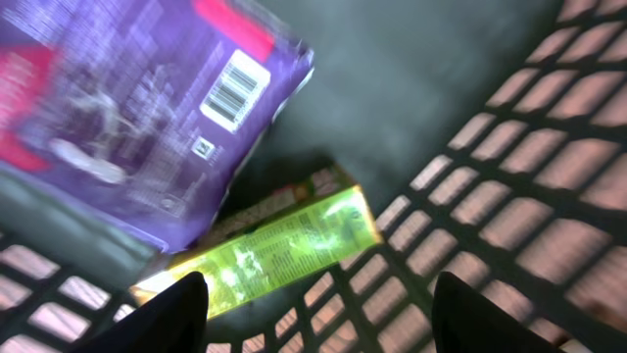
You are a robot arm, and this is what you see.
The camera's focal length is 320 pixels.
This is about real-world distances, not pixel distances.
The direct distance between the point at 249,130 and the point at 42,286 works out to 0.154 m.
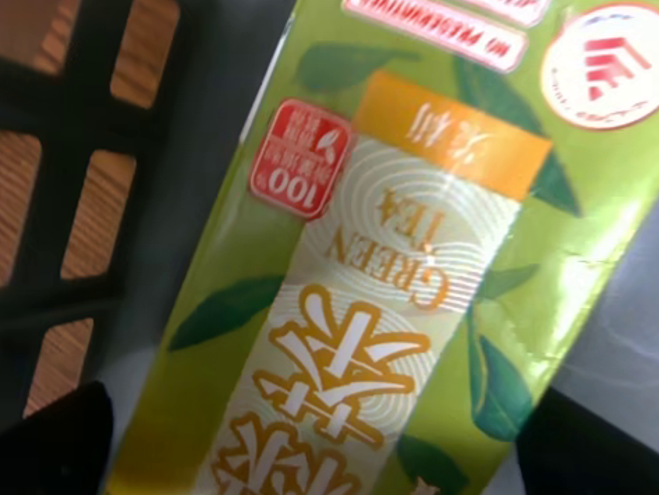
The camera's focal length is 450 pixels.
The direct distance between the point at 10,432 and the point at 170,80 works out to 0.077 m.
